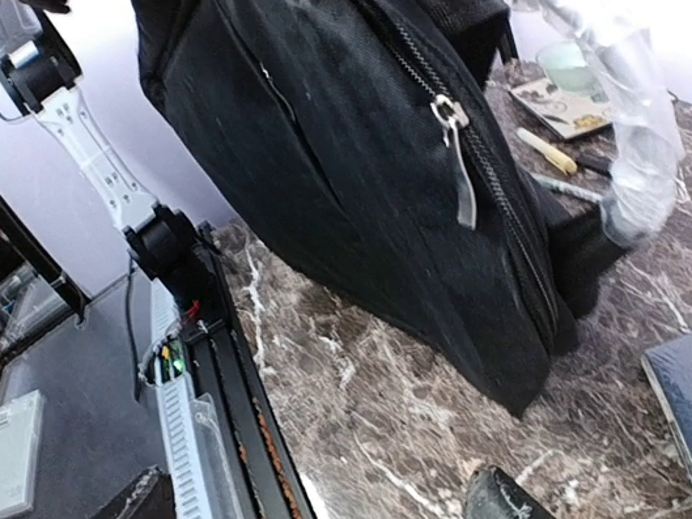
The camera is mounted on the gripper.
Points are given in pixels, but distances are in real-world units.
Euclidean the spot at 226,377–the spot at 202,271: 18.0 centimetres
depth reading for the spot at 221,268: 64.8 centimetres
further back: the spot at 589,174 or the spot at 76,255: the spot at 76,255
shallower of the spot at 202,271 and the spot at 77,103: the spot at 77,103
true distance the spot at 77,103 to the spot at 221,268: 31.6 centimetres
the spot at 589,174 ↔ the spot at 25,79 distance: 67.1 centimetres
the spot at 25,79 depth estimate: 38.7 centimetres
